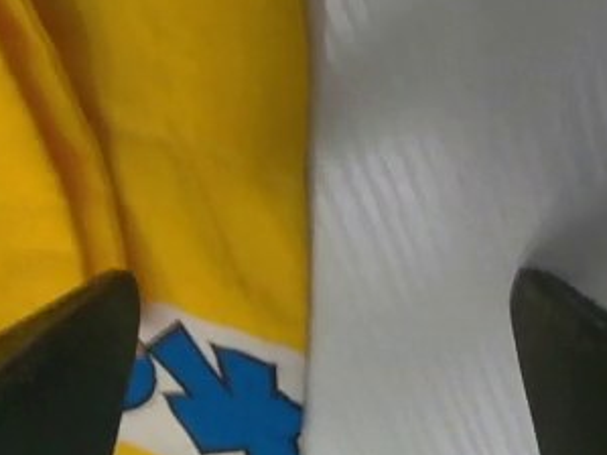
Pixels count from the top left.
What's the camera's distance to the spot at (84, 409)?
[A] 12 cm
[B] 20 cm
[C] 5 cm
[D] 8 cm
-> [A] 12 cm
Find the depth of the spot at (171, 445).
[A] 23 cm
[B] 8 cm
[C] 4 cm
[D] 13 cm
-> [A] 23 cm
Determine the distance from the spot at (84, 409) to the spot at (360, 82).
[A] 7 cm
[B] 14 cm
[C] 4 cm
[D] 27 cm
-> [A] 7 cm
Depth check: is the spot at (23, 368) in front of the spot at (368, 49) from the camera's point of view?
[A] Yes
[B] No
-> [A] Yes
